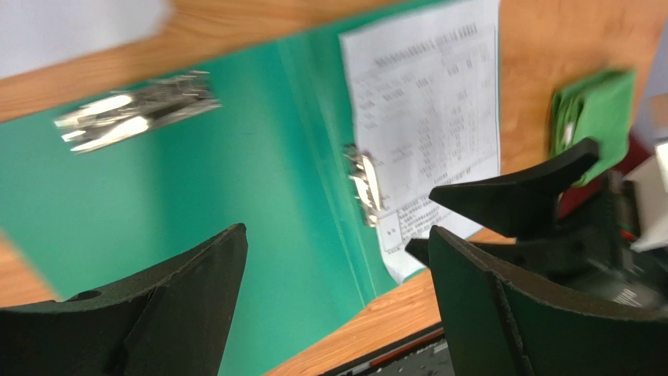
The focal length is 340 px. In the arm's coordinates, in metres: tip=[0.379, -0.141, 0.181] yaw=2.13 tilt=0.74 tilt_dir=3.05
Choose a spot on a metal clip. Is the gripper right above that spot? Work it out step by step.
Metal clip: at (133, 113)
Where the gripper would land: (243, 158)
Offset right in the image: about -0.076 m
Offset up in the image: about 0.042 m
Image right, in the arm's axes = (cos(yaw), sin(yaw)) = (cos(2.13), sin(2.13)) = (-0.531, 0.848)
Image up, in the arm's axes = (-sin(yaw), cos(yaw)) = (-0.848, -0.531)
Move = offset right * image right + offset up * image up = -0.076 * (-0.531, 0.848) + 0.042 * (-0.848, -0.531) = (0.005, -0.087) m
Goal = tip + move = (0.379, -0.141) + (0.005, -0.087) = (0.384, -0.228) m
Length of the move = sqrt(0.005^2 + (-0.087)^2) = 0.087 m
Lined up (within 0.02 m)? 0.087 >= 0.02, so no
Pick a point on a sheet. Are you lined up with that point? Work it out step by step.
Sheet: at (420, 63)
Where the gripper would land: (243, 158)
Offset right in the image: about 0.191 m
Offset up in the image: about 0.083 m
Image right, in the arm's axes = (cos(yaw), sin(yaw)) = (cos(2.13), sin(2.13)) = (-0.531, 0.848)
Image up, in the arm's axes = (-sin(yaw), cos(yaw)) = (-0.848, -0.531)
Move = offset right * image right + offset up * image up = 0.191 * (-0.531, 0.848) + 0.083 * (-0.848, -0.531) = (-0.172, 0.118) m
Goal = tip + move = (0.379, -0.141) + (-0.172, 0.118) = (0.207, -0.023) m
Length of the move = sqrt((-0.172)^2 + 0.118^2) = 0.209 m
Lined up (within 0.02 m)? 0.209 >= 0.02, so no
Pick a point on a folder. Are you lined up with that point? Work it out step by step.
Folder: at (110, 207)
Where the gripper would land: (243, 158)
Offset right in the image: about -0.103 m
Offset up in the image: about -0.027 m
Image right, in the arm's axes = (cos(yaw), sin(yaw)) = (cos(2.13), sin(2.13)) = (-0.531, 0.848)
Image up, in the arm's axes = (-sin(yaw), cos(yaw)) = (-0.848, -0.531)
Move = offset right * image right + offset up * image up = -0.103 * (-0.531, 0.848) + (-0.027) * (-0.848, -0.531) = (0.078, -0.073) m
Goal = tip + move = (0.379, -0.141) + (0.078, -0.073) = (0.457, -0.214) m
Length of the move = sqrt(0.078^2 + (-0.073)^2) = 0.107 m
Lined up (within 0.02 m)? 0.107 >= 0.02, so no
